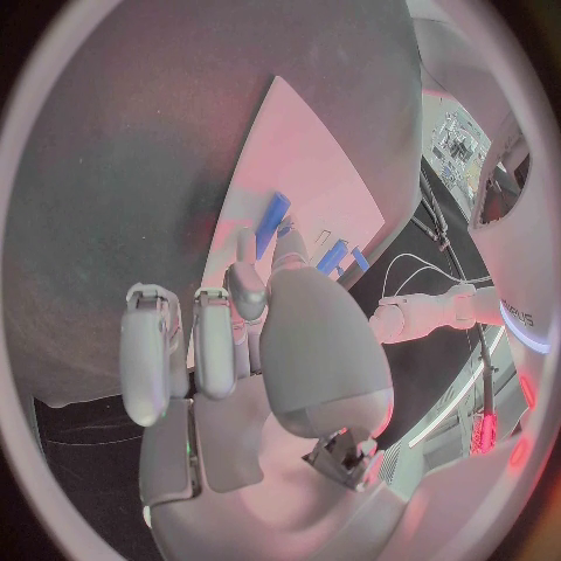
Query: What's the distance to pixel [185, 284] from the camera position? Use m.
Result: 0.139 metres.
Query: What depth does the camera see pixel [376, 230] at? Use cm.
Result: 33.8 centimetres.
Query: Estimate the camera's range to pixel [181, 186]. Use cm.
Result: 8.0 centimetres.
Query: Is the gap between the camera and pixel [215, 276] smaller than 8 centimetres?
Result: No.
